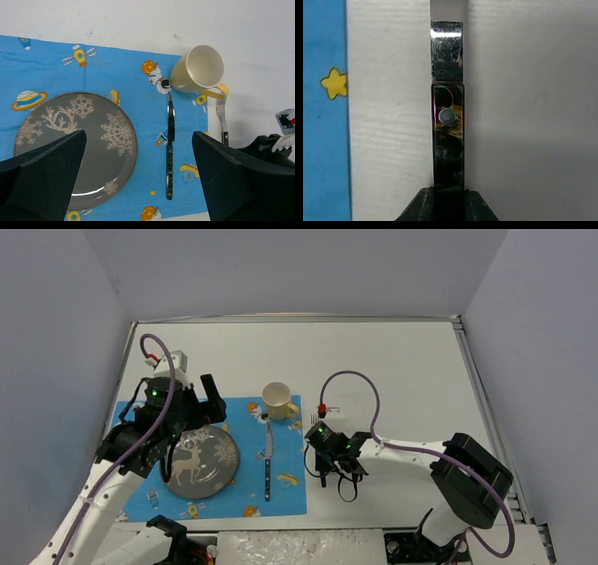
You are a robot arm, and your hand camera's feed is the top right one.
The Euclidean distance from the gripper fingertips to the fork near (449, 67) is 53mm.
